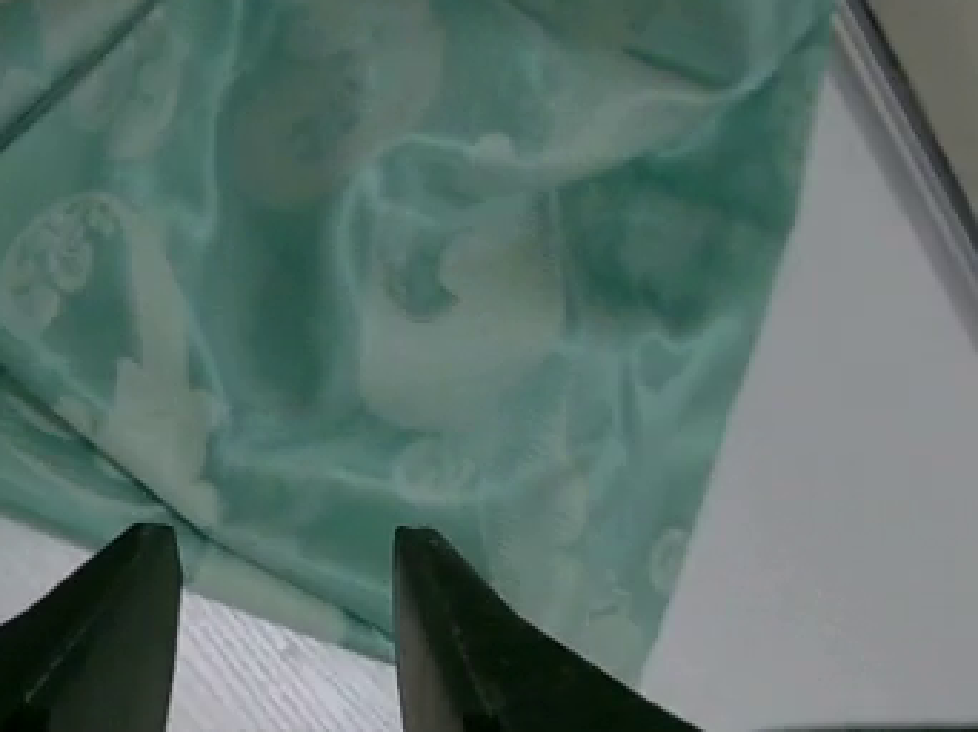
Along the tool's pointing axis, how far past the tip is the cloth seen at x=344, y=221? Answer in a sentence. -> The gripper's remaining advance to be level with the cloth seen at x=344, y=221 is 0.123 m.
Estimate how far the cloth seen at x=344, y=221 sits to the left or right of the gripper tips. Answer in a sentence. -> The off-center distance of the cloth seen at x=344, y=221 from the gripper centerline is 0.011 m right.
